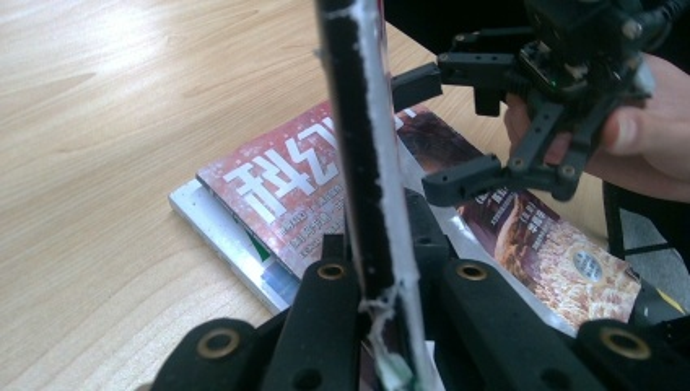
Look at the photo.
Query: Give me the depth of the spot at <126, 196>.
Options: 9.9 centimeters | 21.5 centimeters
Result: 21.5 centimeters
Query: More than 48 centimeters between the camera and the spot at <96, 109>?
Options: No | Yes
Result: No
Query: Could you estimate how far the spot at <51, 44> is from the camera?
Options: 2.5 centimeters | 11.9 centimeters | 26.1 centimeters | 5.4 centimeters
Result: 26.1 centimeters
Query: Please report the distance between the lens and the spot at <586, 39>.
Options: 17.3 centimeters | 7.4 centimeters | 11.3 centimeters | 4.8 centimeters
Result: 17.3 centimeters
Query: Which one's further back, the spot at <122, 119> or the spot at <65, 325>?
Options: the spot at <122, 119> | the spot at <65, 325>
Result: the spot at <122, 119>
